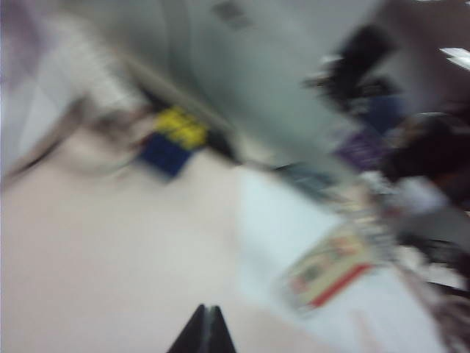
**When swapping the bottle @ (330, 268) and the colour cube @ (172, 140), which object travels toward the left of the frame: the bottle @ (330, 268) or the colour cube @ (172, 140)?
(a) the colour cube
(b) the bottle**
(b) the bottle

**If I put my fingers on the left side of the bottle @ (330, 268), from the camera's view, are they between the bottle @ (330, 268) and the colour cube @ (172, 140)?
(a) yes
(b) no**
(a) yes

**Compared with the bottle @ (330, 268), does the colour cube @ (172, 140) have more room between it and the photo's bottom edge?
(a) yes
(b) no**
(a) yes

